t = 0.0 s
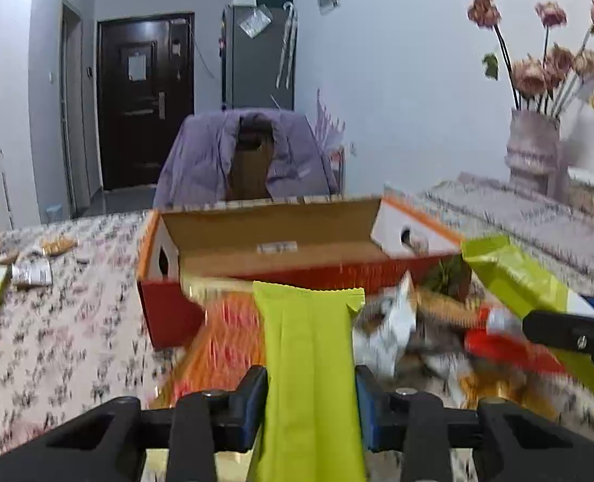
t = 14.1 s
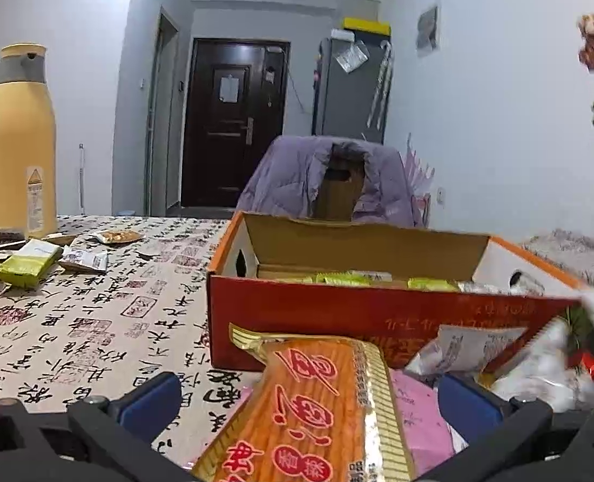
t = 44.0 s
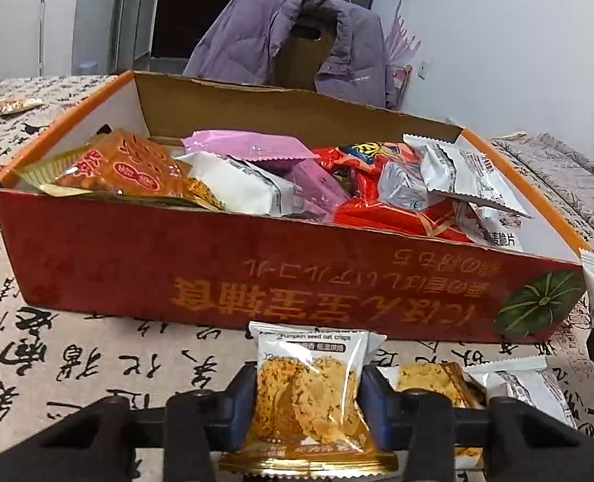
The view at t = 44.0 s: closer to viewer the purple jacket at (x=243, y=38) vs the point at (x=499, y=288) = point at (x=499, y=288)
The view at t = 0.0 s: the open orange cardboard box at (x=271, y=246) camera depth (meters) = 0.57
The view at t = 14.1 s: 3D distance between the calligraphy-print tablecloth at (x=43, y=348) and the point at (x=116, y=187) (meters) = 2.71
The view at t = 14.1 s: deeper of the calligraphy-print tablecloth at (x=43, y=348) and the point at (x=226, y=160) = point at (x=226, y=160)
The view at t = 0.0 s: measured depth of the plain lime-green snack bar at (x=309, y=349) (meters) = 0.14
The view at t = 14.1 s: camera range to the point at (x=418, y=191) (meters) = 2.34
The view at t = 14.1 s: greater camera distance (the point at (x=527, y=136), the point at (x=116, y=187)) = point at (x=116, y=187)
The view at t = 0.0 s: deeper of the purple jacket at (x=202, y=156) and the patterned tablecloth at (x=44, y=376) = purple jacket
